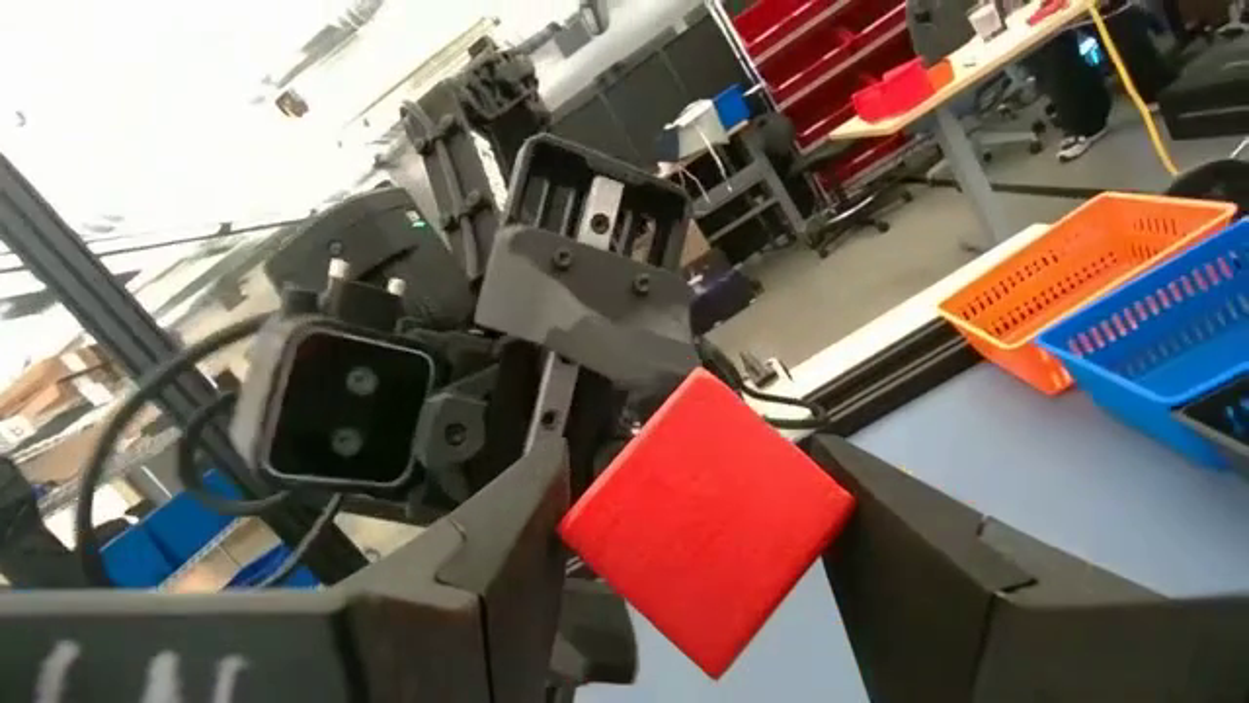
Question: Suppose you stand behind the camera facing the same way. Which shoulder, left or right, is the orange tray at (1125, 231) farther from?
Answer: left

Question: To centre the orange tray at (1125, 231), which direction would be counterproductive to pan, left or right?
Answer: left

